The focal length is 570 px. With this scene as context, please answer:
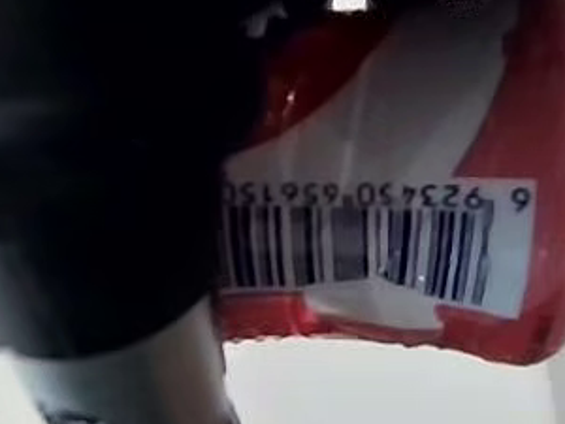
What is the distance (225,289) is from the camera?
8.6 cm

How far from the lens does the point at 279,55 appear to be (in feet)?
0.266

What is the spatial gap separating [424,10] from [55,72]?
0.162 feet

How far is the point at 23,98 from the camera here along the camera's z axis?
53mm

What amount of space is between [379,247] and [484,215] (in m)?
0.015

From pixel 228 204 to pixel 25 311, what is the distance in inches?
1.16

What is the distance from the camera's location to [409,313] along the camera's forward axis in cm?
8.4

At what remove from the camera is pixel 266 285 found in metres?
0.086

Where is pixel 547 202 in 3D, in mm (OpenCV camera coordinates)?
(36, -1, 76)

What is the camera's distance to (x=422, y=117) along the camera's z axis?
3.06 inches

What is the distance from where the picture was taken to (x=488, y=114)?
3.00 inches

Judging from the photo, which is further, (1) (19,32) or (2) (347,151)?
(2) (347,151)

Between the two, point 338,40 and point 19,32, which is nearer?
point 19,32

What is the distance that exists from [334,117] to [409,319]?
0.032 m

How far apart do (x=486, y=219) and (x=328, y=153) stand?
0.93 inches

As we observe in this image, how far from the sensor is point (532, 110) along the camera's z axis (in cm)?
7.5

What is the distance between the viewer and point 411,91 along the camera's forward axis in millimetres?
78

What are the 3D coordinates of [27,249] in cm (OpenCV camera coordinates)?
(-2.7, 0.4, 6.2)

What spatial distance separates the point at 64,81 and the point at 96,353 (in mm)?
35

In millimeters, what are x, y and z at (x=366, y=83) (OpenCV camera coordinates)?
(12, -18, 79)
